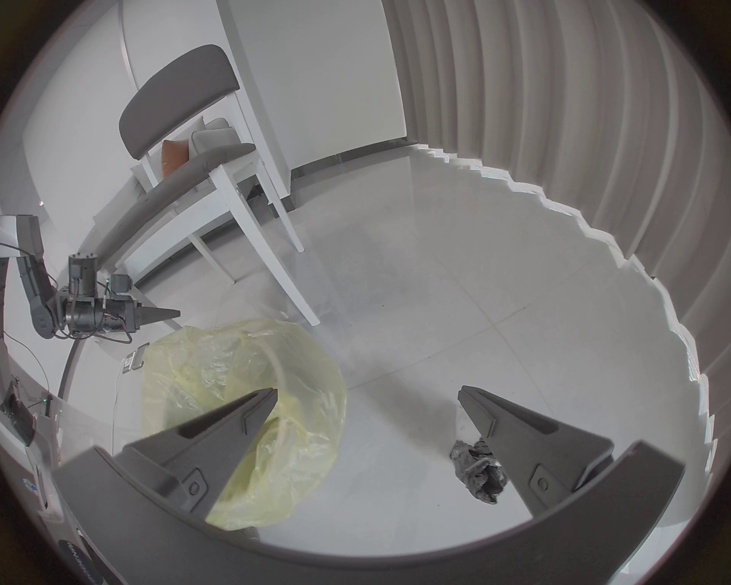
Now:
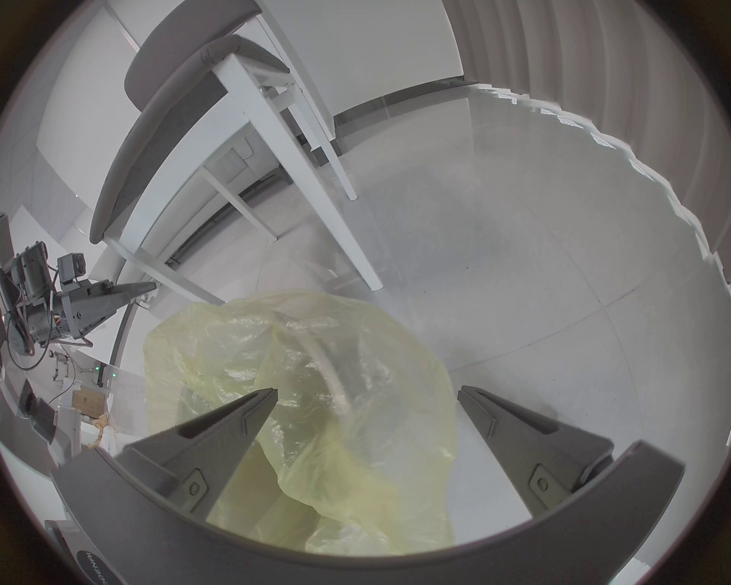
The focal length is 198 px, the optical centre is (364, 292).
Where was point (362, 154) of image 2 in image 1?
[312, 210]
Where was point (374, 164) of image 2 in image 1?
[321, 220]
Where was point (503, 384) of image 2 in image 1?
[410, 388]
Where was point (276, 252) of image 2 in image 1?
[234, 294]
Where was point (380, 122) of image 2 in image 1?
[331, 179]
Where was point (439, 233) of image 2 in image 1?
[364, 280]
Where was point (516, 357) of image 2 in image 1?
[418, 368]
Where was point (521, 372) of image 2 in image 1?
[424, 378]
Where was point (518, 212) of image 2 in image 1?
[427, 260]
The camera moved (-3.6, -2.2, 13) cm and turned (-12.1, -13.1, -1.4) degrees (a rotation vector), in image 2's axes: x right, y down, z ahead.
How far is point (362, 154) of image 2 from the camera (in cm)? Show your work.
Same point in image 1: (312, 210)
Lens distortion: too large to triangulate
Depth ~ 81.3 cm
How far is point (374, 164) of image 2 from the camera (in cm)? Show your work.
Same point in image 1: (321, 220)
Lens distortion: too large to triangulate
Depth ~ 71.1 cm
